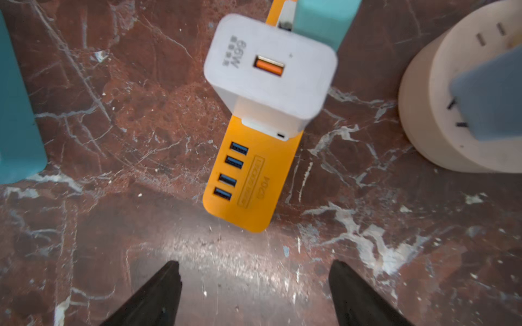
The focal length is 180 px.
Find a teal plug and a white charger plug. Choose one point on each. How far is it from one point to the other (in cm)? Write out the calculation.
Teal plug: pixel (325, 19), depth: about 8.0 cm
White charger plug: pixel (271, 67), depth: about 7.4 cm
Difference across the image: about 3.3 cm
Depth difference = 8.0 - 7.4 = 0.6 cm
Distance = sqrt(difference across the image^2 + depth difference^2) = sqrt(3.3^2 + 0.6^2) = 3.4 cm
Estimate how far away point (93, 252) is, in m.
0.17
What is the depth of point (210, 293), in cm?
15.7
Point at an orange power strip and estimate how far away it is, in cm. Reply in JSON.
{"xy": [248, 181], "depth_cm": 12.5}
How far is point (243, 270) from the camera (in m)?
0.15
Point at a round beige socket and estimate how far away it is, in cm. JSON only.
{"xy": [440, 113], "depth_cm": 11.6}
